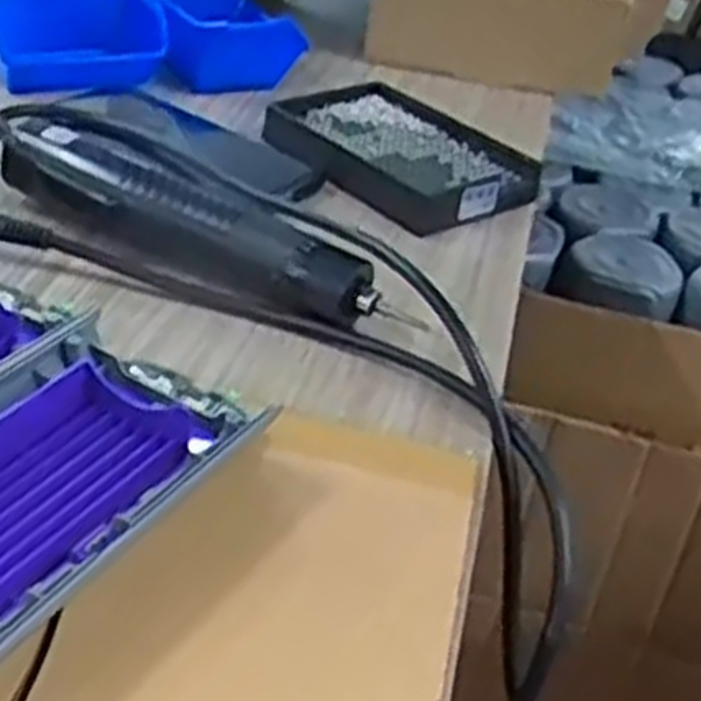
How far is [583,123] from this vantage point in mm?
1160

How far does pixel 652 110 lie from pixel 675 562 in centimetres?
50.8

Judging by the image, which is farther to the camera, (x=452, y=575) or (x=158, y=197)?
(x=158, y=197)

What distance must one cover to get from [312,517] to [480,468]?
0.079 metres

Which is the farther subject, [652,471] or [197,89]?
[652,471]

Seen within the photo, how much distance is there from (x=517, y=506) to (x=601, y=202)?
22.42 inches

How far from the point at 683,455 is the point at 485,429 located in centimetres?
44.9

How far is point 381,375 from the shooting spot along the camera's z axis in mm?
487

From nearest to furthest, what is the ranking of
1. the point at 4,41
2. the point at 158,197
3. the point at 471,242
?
the point at 158,197, the point at 471,242, the point at 4,41

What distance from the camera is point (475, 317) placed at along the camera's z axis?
55.4 centimetres

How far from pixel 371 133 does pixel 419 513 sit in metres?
0.346

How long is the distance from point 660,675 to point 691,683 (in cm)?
2.5

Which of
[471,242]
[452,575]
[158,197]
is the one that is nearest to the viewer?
[452,575]

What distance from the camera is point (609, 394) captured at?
906 millimetres

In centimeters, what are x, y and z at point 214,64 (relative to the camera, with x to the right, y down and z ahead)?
(-8.9, -18.6, 73.7)

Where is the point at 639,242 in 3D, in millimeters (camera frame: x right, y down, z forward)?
(230, -87, 941)

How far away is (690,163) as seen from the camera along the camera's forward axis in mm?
1093

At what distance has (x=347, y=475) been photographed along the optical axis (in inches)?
16.38

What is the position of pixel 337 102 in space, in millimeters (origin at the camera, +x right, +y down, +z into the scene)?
(-9, -157, 724)

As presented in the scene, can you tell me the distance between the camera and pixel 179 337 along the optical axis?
49.9cm

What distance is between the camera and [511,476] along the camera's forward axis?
1.519 feet

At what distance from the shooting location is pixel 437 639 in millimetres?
359

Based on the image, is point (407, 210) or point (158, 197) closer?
point (158, 197)
